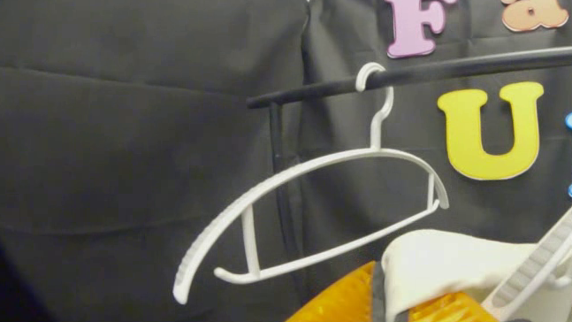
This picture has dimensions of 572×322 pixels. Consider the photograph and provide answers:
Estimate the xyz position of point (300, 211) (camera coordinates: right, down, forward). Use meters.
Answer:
(0.049, 0.237, 1.156)

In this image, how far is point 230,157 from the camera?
90.7 centimetres

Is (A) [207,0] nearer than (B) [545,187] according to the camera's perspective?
No

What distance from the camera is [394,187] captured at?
3.034 feet

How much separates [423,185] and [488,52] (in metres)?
0.571

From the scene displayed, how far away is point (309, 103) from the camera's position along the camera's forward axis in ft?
3.731

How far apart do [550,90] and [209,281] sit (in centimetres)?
131.6

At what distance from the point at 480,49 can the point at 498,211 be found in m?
0.638

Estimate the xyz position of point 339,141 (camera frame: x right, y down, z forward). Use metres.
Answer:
(0.200, -0.080, 1.036)

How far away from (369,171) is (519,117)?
564mm

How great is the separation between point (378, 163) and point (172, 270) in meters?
0.818

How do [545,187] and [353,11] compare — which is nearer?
[545,187]

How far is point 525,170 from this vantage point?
638 millimetres

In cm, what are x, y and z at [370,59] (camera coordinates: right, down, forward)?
(30.9, -43.8, 97.5)

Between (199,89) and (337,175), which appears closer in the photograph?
(199,89)

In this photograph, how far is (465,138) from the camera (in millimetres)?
760

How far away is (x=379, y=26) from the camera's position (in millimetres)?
952

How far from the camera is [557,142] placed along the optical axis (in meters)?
0.561

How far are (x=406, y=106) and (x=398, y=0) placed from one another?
523 millimetres

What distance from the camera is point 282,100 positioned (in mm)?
358

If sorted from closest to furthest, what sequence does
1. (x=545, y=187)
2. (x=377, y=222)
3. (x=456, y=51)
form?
(x=545, y=187) < (x=456, y=51) < (x=377, y=222)

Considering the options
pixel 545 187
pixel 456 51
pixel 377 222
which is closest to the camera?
pixel 545 187

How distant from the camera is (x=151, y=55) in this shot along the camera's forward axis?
67.9cm
